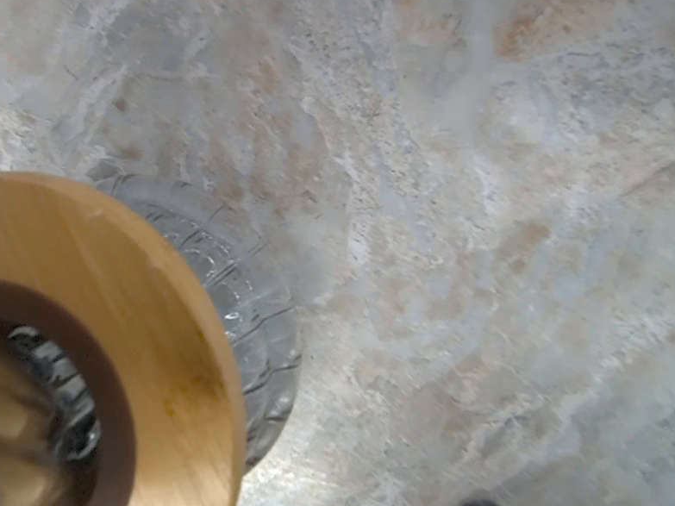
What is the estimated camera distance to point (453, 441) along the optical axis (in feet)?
0.732

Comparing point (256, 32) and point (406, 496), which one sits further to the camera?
point (406, 496)

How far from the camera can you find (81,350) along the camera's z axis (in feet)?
0.348

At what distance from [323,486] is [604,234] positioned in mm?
125

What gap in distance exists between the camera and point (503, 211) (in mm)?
208

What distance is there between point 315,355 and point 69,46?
14.3 cm

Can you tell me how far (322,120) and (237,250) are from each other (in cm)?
5.3

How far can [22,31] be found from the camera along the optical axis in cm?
19.8

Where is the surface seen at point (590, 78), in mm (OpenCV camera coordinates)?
(73, -51, 200)

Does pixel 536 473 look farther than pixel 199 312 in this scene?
Yes

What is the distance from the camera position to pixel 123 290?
0.104m

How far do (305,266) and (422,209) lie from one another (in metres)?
0.044

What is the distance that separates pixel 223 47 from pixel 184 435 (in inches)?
5.35

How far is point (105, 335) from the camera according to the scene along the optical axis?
106 mm

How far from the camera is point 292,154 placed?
0.675 feet

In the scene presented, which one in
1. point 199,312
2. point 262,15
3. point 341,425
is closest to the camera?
point 199,312

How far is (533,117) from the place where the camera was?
202 millimetres

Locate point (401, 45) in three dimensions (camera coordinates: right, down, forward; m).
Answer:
(0.019, -0.065, 0.198)

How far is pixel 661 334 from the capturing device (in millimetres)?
214

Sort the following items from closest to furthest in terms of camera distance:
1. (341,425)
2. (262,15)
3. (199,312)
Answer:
(199,312) → (262,15) → (341,425)

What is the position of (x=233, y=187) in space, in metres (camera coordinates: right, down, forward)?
(-0.039, -0.022, 0.208)

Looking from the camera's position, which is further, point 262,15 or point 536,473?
point 536,473
